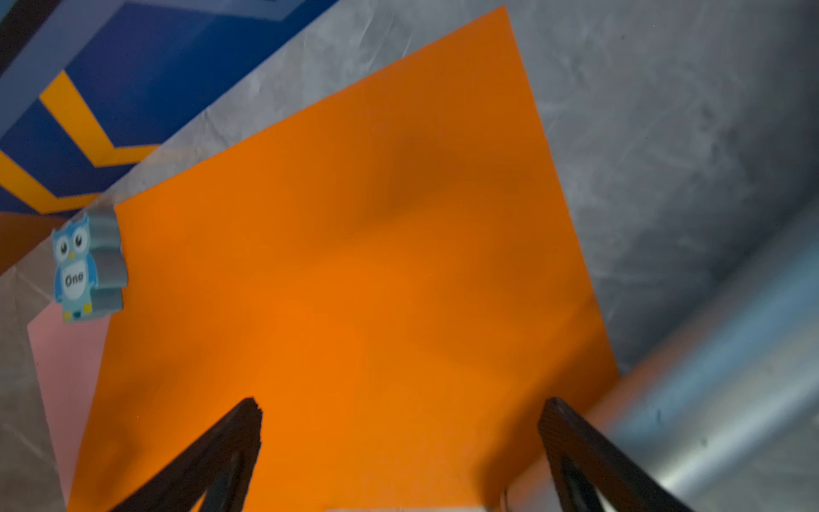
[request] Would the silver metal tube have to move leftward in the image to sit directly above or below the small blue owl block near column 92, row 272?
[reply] yes
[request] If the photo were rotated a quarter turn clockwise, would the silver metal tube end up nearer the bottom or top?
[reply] bottom
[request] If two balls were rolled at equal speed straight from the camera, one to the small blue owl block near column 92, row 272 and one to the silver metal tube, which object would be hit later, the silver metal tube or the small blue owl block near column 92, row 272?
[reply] the small blue owl block
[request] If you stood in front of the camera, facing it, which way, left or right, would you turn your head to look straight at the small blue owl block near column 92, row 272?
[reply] right
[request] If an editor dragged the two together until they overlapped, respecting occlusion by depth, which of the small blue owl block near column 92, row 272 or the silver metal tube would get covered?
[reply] the small blue owl block
